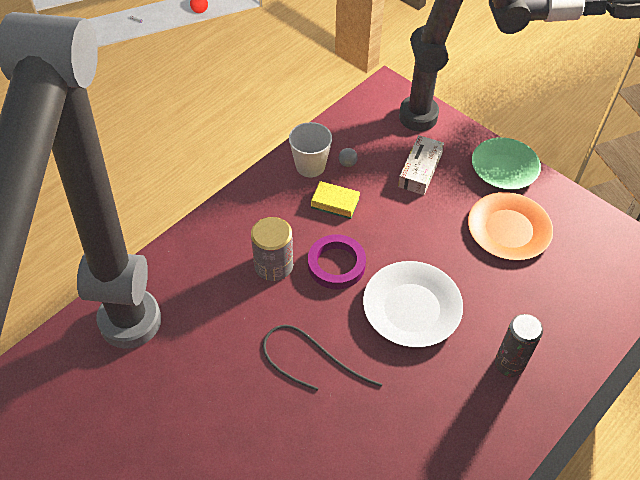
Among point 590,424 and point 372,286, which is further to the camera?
point 372,286

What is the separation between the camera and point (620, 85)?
82.21 inches

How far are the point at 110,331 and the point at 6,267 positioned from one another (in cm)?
50.4

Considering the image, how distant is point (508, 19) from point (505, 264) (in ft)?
1.525

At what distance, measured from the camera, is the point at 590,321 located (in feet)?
4.495

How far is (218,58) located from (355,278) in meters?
1.717

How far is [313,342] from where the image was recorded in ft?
4.382

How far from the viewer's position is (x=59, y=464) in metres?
1.210

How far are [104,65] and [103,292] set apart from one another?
1.854 meters

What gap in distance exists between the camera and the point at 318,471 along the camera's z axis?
47.50 inches

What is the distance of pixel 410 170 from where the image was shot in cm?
153.0

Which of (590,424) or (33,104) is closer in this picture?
(590,424)

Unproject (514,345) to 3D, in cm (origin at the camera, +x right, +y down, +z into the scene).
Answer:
(31.5, 17.1, 122.0)

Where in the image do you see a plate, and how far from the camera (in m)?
(413, 304), 1.383 m

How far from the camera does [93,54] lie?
3.094 feet

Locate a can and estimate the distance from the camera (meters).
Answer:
(272,248), 1.327 meters

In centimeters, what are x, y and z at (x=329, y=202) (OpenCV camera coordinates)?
(1.9, -7.4, 149.3)

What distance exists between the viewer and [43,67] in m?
0.881

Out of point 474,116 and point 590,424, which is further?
point 474,116
